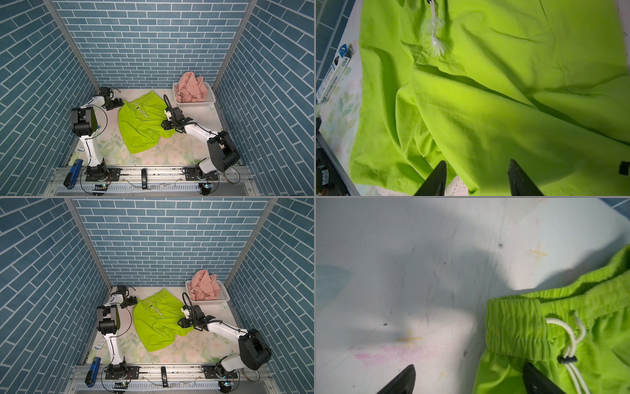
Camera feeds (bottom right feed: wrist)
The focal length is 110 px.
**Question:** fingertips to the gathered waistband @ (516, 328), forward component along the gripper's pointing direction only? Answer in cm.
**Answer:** 2.1 cm

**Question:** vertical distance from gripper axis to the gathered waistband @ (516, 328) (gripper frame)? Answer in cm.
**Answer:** up 2.2 cm

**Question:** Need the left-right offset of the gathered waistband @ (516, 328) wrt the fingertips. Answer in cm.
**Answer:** right 4.6 cm

